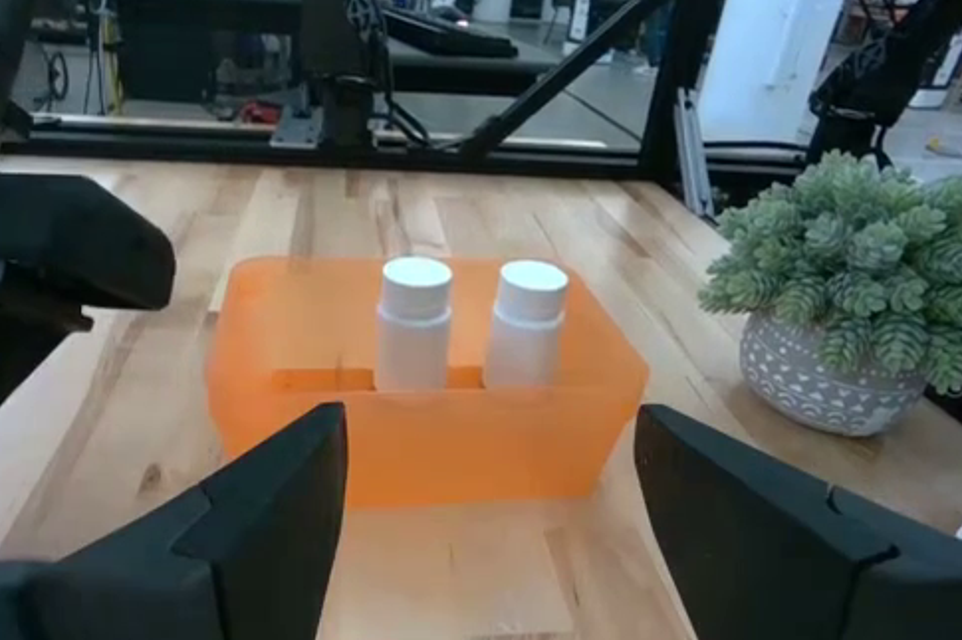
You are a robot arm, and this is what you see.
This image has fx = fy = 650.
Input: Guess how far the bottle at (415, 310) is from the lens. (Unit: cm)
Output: Approx. 30.9 centimeters.
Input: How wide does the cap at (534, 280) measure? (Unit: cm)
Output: Approx. 3.2 centimeters.
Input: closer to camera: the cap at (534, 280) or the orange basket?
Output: The orange basket.
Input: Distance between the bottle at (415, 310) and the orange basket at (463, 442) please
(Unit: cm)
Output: Approx. 7.2 centimeters.
